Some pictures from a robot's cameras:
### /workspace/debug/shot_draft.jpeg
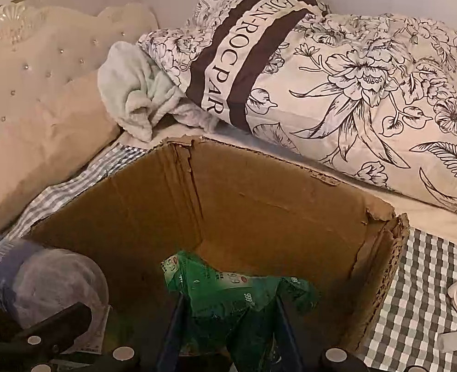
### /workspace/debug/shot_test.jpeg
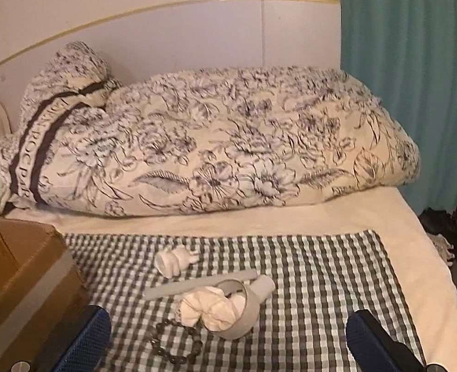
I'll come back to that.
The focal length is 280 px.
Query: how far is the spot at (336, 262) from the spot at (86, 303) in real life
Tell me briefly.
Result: Roughly 44.4 cm in a straight line.
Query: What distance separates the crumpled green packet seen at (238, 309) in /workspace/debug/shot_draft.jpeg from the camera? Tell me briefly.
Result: Its depth is about 10.6 cm.
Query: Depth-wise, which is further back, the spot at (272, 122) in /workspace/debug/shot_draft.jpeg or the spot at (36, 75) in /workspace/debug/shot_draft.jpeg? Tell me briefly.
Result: The spot at (36, 75) in /workspace/debug/shot_draft.jpeg is further away.
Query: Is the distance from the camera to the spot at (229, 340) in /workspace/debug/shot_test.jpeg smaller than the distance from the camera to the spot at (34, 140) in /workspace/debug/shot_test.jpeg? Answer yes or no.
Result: Yes
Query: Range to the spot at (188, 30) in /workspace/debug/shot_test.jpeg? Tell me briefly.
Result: Around 113.6 cm.
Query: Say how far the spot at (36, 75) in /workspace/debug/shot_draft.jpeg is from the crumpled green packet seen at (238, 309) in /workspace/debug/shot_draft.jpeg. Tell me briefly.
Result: ~134.8 cm
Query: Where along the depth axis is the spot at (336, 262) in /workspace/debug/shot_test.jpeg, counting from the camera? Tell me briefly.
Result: Depth: 45.5 cm.
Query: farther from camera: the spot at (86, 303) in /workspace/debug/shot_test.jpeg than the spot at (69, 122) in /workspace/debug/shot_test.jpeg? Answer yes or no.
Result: No
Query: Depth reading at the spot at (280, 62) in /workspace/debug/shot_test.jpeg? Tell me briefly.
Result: About 115.6 cm.
